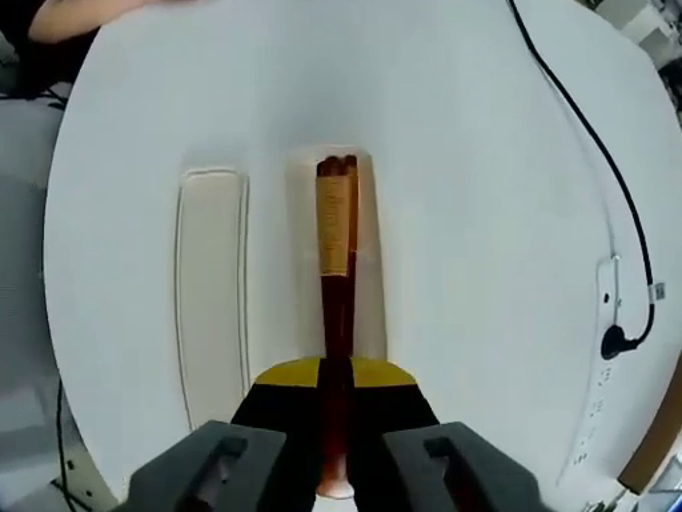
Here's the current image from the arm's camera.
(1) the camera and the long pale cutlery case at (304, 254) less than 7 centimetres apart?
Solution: no
